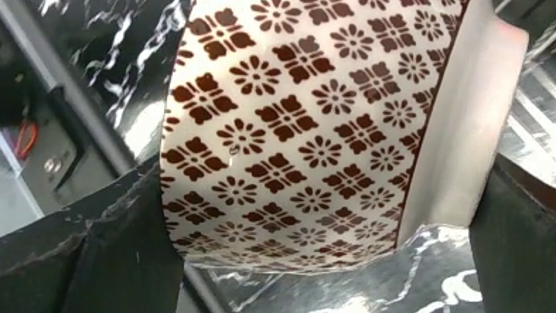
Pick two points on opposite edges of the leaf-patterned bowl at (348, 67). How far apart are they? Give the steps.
Actual span ~ 6.7 cm
Edge pixels: (183, 36), (498, 135)
Span in pixels = sqrt((498 - 183)**2 + (135 - 36)**2) = 330 px
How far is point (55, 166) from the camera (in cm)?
53.2
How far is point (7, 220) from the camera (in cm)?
61.0
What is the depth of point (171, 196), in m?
0.110
